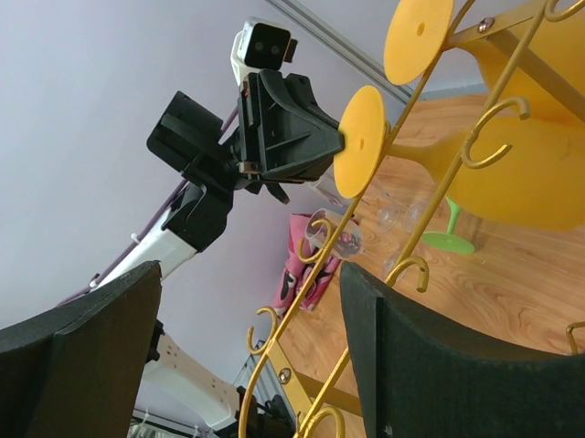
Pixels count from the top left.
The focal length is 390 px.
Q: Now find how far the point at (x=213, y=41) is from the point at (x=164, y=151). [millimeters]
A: 528 millimeters.
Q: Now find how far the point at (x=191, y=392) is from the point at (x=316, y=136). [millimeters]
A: 480 millimeters.
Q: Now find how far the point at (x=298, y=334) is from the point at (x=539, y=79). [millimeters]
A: 744 millimeters.
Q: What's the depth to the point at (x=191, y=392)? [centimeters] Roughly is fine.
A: 61 centimeters.
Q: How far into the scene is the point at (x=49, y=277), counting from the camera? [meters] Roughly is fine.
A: 0.83 meters.
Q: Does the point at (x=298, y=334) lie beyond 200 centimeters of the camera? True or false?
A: False.
